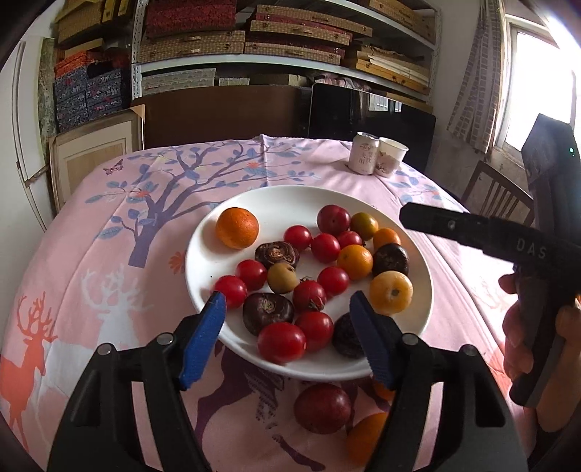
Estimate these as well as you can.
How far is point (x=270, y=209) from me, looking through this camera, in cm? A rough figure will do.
29
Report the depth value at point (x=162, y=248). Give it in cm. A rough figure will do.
24
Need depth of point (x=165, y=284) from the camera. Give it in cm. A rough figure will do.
20
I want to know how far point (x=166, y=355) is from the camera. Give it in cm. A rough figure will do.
6
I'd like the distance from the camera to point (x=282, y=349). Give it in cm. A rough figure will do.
13
